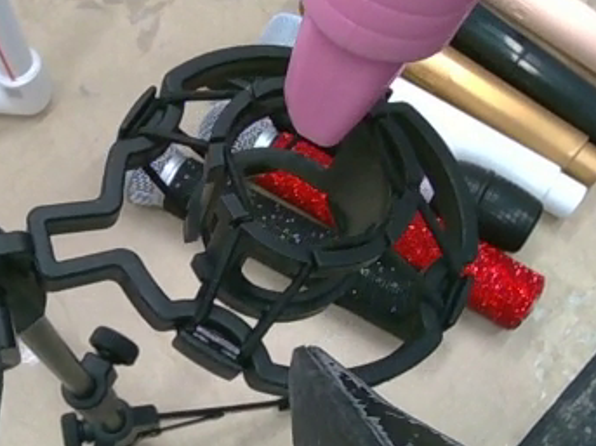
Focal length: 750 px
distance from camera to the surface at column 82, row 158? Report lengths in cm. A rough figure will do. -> I'd say 51 centimeters.
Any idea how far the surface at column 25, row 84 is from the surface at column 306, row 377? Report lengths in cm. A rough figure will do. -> approx 42 centimeters
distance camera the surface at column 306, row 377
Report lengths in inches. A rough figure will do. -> 5 inches or so.
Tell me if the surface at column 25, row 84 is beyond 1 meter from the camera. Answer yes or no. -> no
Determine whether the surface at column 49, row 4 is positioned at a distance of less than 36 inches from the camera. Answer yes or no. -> yes
